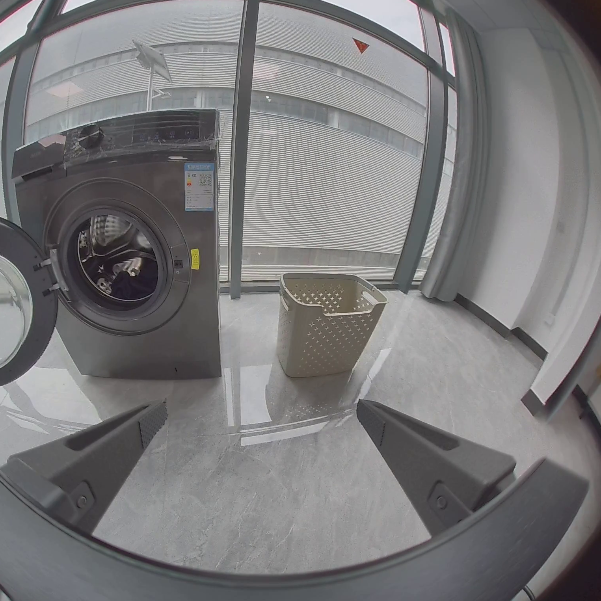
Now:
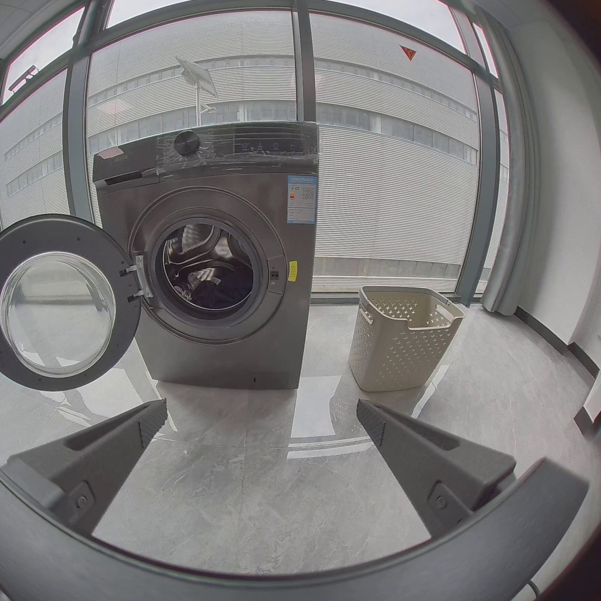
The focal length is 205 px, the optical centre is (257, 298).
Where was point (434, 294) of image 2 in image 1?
[360, 280]
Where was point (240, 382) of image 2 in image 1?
[163, 373]
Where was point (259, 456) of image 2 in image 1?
[181, 445]
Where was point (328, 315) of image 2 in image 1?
[262, 303]
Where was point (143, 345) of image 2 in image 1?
[67, 339]
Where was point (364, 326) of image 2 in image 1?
[284, 312]
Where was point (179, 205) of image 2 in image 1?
[85, 198]
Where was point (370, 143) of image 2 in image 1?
[306, 132]
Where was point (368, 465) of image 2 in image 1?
[290, 451]
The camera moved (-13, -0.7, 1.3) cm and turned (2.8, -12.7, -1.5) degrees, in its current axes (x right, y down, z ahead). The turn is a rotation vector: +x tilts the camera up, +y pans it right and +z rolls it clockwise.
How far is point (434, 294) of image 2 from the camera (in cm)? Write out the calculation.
In image 1: (360, 280)
Lens distortion: too large to triangulate
Depth by eye ≈ 70.2 cm
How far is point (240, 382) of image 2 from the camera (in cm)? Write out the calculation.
In image 1: (163, 373)
Lens distortion: too large to triangulate
Depth by eye ≈ 71.8 cm
